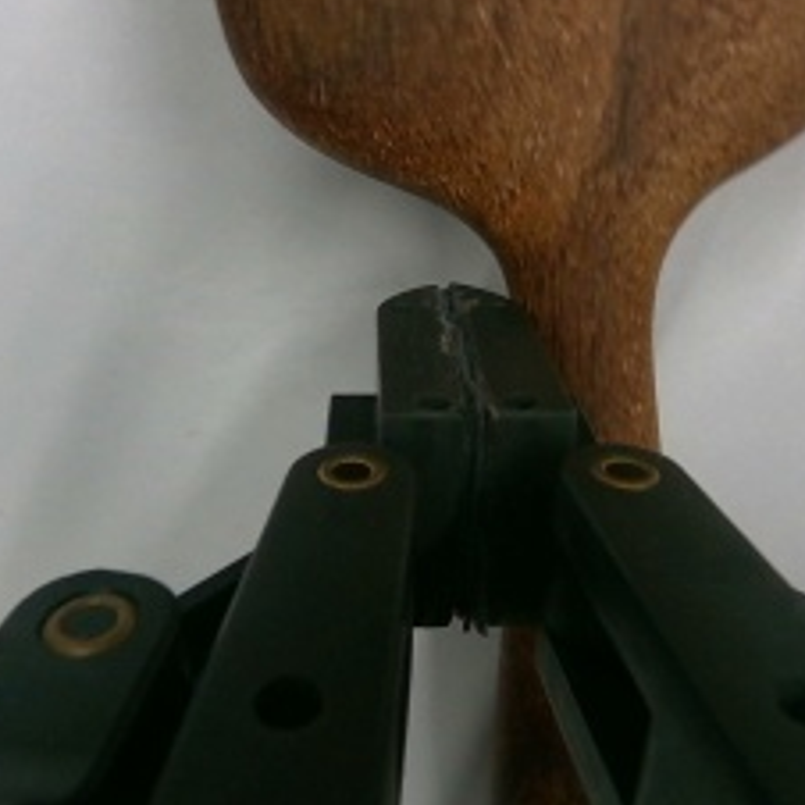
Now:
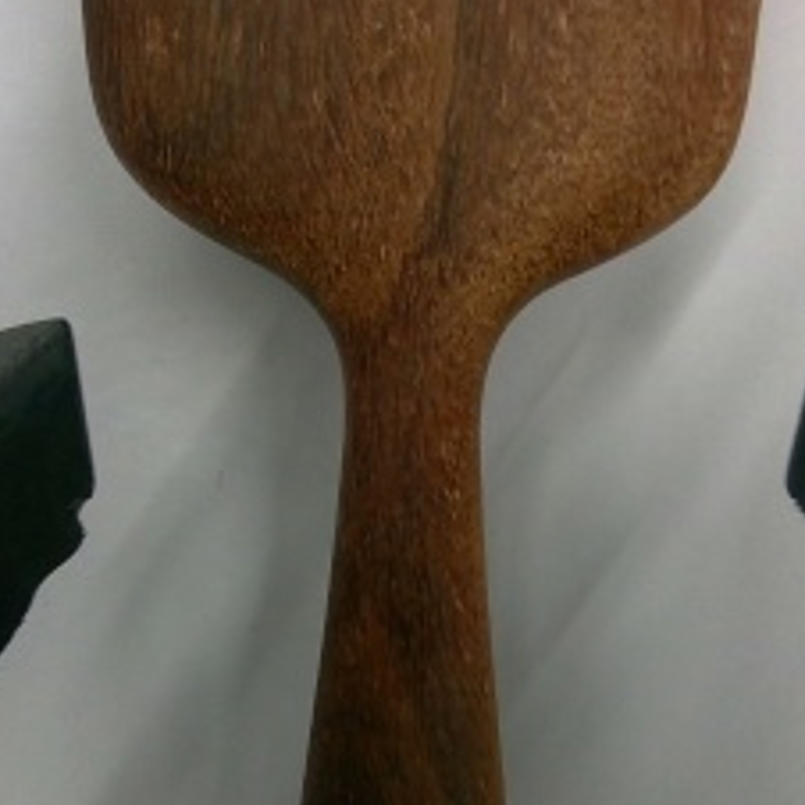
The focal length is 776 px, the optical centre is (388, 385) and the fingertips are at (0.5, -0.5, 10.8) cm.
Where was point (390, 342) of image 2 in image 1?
[569, 262]
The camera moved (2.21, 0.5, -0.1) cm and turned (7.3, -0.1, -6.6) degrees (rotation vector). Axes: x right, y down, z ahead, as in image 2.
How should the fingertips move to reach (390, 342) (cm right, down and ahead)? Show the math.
In image 1: (569, 262)
Lens distortion: small
Corrected for the turn = (569, 262) rotated by (-7.3, 0.1, 6.6) degrees = (576, 383)
Disparity in x = 576 - 390 = 186 px
Pixels from centre = 576 - 388 = 188 px
Depth = (focal length × move right - pixels from centre × move ahead) / disparity = (776 × 2.21 - 188 × (-0.1)) / 186 = (1714.96 - (-18.8)) / 186 = 1733.76 / 186 = 9.3 cm
Right of the camera = (x - centre x) × depth / focal length = (390 - 388) × 9.3 / 776 = 0.0 cm
Down from the camera = (y - centre y) × depth / focal length = (342 - 385) × 9.3 / 776 = -0.5 cm
Offset = (right, down, depth) - fingertips = (0.0, -0.5, 9.3) - (0.5, -0.5, 10.8) = (-0.5, 0.0, -1.5) cm
Between the fingers? yes
